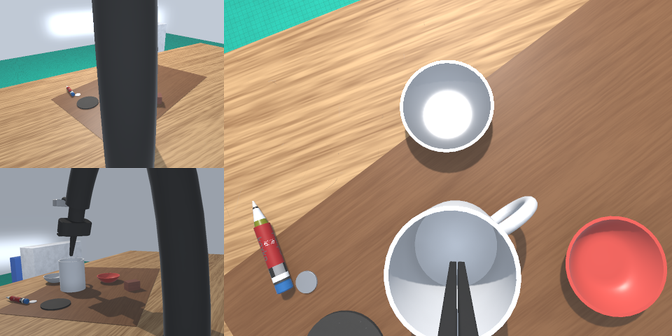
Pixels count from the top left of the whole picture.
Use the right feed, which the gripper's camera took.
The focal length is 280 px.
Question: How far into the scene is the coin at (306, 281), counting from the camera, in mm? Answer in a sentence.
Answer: The estimated depth of the coin at (306, 281) from the camera is 284 mm.

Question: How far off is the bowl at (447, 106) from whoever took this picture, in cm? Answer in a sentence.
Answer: The range from the camera to the bowl at (447, 106) is 28.9 cm.

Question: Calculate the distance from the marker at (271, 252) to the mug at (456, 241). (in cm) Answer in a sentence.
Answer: The distance of the marker at (271, 252) from the mug at (456, 241) is about 18.7 cm.

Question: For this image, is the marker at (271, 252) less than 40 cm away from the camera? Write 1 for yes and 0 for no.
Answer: 1

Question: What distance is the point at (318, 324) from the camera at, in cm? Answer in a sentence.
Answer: From where the picture was taken, the point at (318, 324) is about 27.7 cm away.

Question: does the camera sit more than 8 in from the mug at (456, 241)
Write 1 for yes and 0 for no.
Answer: 1

